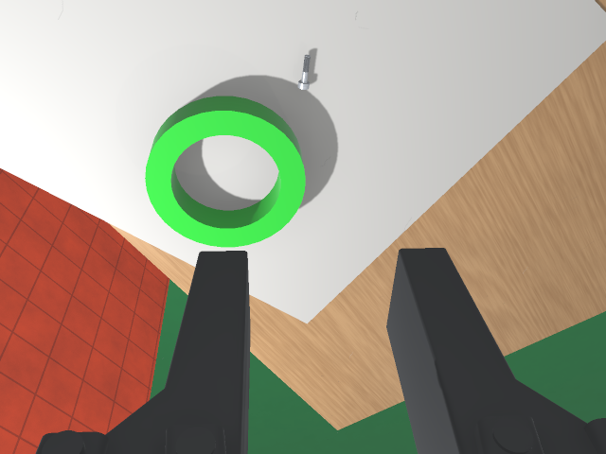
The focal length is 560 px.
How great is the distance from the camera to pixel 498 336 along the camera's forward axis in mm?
541

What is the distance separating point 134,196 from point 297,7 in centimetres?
18.1

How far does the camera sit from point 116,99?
37.0cm

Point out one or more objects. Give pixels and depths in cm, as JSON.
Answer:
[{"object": "bolt", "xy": [304, 79], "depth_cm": 36.7}]

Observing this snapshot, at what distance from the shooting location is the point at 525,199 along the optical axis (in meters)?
0.448

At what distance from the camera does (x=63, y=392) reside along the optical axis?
0.722 meters

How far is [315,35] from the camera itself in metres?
0.357

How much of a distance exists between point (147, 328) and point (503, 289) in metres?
0.638

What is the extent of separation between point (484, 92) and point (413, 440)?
7.090ft

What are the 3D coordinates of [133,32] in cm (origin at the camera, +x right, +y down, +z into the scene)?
(-10.6, -12.1, 34.6)

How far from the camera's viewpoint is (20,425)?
2.108ft

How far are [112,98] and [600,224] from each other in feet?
1.301

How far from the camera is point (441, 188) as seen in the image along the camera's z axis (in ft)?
1.423

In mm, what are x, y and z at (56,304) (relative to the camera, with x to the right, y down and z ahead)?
(-353, 110, 790)

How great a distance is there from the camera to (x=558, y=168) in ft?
1.423
